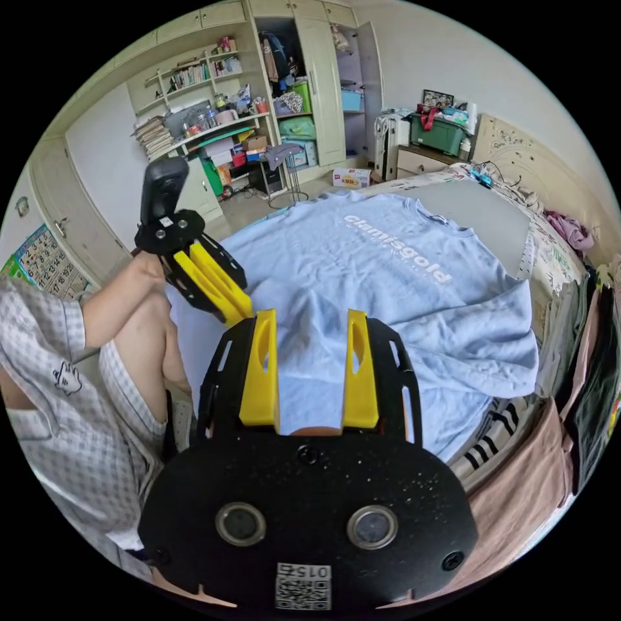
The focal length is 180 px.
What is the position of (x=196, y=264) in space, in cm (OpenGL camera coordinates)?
(-10.8, 4.7, -14.8)

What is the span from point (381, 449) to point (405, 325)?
0.668ft

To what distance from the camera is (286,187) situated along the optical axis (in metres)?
1.568

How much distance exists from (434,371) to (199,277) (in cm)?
26.8

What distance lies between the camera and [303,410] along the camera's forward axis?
0.621ft

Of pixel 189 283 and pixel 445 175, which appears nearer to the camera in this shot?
pixel 189 283

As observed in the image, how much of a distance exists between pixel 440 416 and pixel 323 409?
0.461ft

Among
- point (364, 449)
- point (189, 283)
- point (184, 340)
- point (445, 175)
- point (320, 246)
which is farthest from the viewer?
point (445, 175)

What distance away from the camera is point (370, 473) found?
0.039 metres

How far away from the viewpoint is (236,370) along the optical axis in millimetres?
76

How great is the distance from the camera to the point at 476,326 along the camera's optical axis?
18.7 cm

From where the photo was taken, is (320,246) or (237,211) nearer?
(320,246)

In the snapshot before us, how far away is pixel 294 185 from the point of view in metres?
1.577

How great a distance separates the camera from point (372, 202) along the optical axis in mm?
434

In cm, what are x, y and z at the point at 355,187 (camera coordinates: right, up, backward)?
(40.0, 118.9, -143.9)

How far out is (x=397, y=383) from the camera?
71 millimetres

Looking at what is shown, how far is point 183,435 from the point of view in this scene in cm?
35.8

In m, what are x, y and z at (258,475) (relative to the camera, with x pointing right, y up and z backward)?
(-0.015, -0.045, -0.039)

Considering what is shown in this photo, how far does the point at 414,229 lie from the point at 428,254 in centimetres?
8.7

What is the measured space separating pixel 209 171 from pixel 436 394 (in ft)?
6.724

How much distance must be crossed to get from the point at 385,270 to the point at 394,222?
179mm

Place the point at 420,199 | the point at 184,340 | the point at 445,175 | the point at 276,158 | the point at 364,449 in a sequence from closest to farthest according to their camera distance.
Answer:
the point at 364,449 → the point at 184,340 → the point at 420,199 → the point at 445,175 → the point at 276,158

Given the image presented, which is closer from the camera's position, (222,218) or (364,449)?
(364,449)
